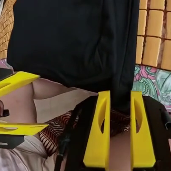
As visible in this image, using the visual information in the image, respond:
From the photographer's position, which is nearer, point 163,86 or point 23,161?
point 163,86

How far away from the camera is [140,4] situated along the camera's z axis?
124 millimetres

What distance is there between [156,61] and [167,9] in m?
0.070

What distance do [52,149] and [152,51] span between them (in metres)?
0.356

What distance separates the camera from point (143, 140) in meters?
0.061

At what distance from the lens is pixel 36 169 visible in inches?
10.17

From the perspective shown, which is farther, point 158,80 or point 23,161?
point 23,161

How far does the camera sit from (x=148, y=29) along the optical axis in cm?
12.2

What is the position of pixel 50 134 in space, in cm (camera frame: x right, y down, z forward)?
(-11.9, 15.3, 36.5)

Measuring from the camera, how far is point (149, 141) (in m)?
0.059

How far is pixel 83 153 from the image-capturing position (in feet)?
0.208

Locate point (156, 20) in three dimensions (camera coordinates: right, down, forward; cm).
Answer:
(8.1, -8.2, 11.4)

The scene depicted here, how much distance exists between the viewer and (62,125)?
0.404 m

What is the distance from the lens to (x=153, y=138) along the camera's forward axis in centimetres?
6.0

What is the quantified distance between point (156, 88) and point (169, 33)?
7.1 cm

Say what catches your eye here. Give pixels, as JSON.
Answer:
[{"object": "black short sleeve", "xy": [80, 12]}]
